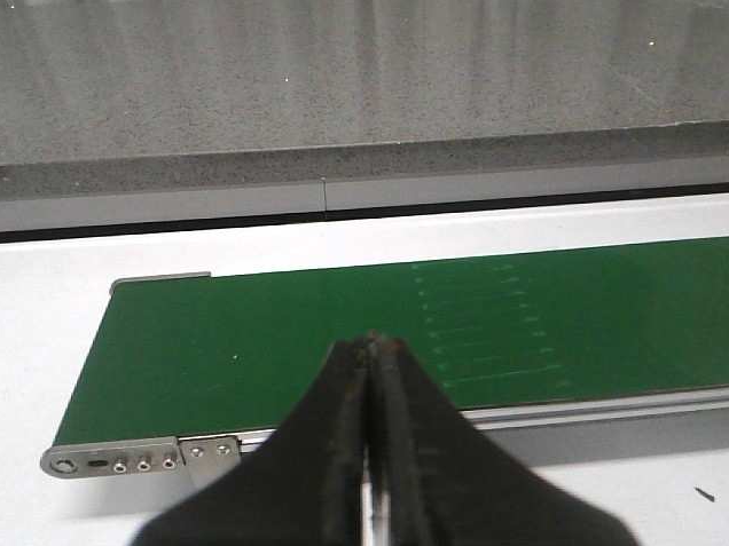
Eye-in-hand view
Q1. How far back from the lens is the spot at pixel [166, 345]? A rough figure will do.
A1. Approximately 41 centimeters

Q2. What is the depth value of the spot at pixel [572, 270]? A rough figure will do.
A2. Approximately 46 centimeters

Q3. Work out how far the spot at pixel [329, 426] is from the camera's viewpoint. A rough figure will do.
A3. Approximately 8 centimeters

Q4. distance camera the spot at pixel [151, 81]
A rough figure will do.
A4. Approximately 72 centimeters

